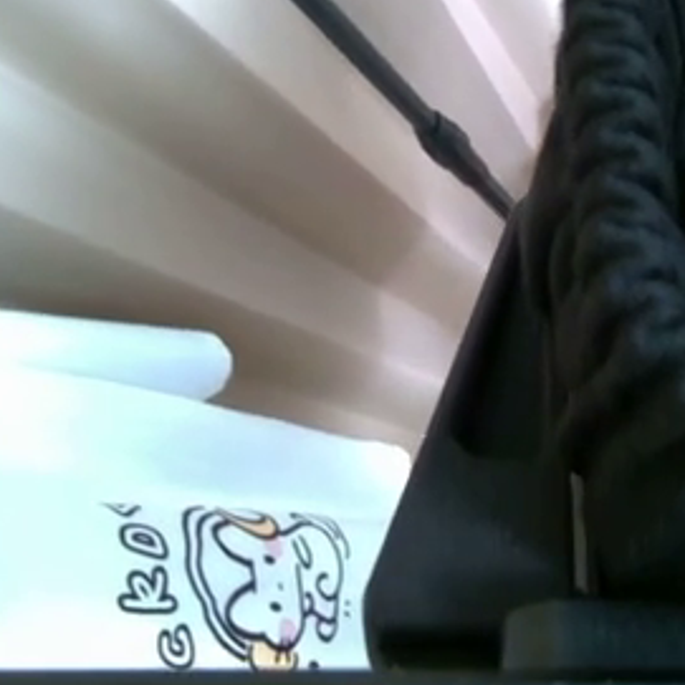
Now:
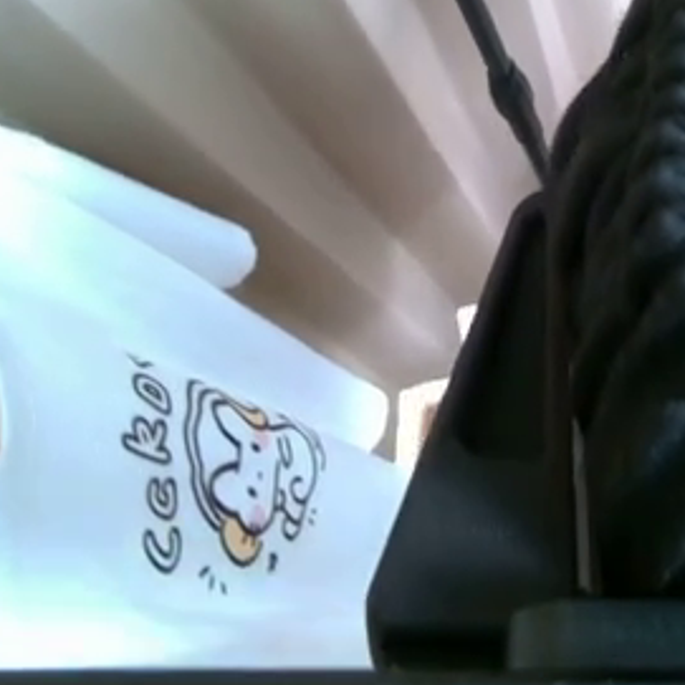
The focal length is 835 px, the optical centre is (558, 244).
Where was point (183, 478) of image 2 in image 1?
[195, 620]
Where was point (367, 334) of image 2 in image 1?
[368, 390]
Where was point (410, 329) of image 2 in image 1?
[414, 376]
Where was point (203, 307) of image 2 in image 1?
[185, 428]
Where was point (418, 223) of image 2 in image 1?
[399, 270]
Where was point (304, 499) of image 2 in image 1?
[334, 594]
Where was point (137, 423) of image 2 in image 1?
[133, 578]
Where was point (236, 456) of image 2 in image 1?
[250, 576]
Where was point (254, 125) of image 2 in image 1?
[200, 225]
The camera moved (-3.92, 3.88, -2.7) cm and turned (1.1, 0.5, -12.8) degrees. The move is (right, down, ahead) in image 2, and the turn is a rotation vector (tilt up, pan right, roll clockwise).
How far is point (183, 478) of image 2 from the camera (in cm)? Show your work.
Same point in image 1: (195, 620)
Lens distortion: small
With the camera's turn undone = (195, 620) rotated by (-1.1, -0.5, 12.8) degrees = (106, 549)
Disparity in x = 106 - 183 = -77 px
Pixels from centre = 106 - 558 = -452 px
Depth = (focal length × move right - pixels from centre × move ahead) / disparity = (835 × (-3.92) - (-452) × (-2.7)) / (-77) = (-3273.2 - 1220.4) / (-77) = -4493.6 / (-77) = 58.4 cm
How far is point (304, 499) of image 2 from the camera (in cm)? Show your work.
Same point in image 1: (334, 594)
Lens distortion: small
With the camera's turn undone = (334, 594) rotated by (-1.1, -0.5, 12.8) degrees = (250, 554)
Disparity in y = 554 - 499 = 55 px
Pixels from centre = 554 - 244 = 310 px
Depth = (focal length × move down - pixels from centre × move ahead) / disparity = (835 × 3.88 - 310 × (-2.7)) / 55 = (3239.8 - (-837)) / 55 = 4076.8 / 55 = 74.1 cm
